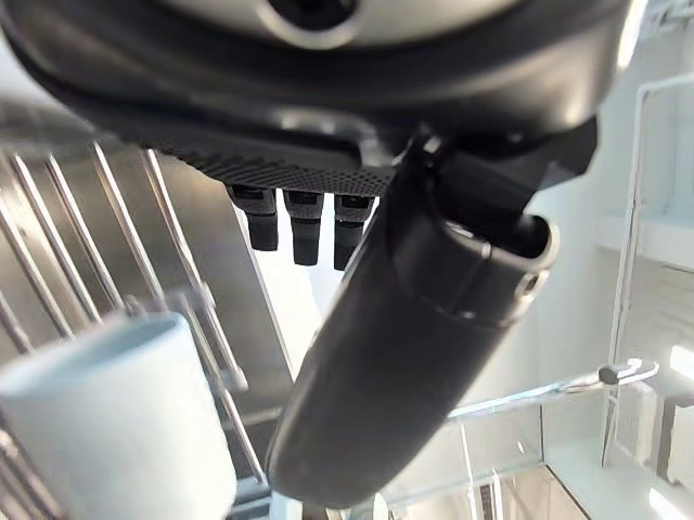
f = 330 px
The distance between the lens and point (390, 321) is 6 centimeters.
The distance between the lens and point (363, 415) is 7 centimeters.
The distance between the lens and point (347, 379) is 7 centimeters.
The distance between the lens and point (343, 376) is 7 centimeters.
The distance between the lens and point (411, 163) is 6 centimeters.
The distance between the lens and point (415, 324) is 6 centimeters.
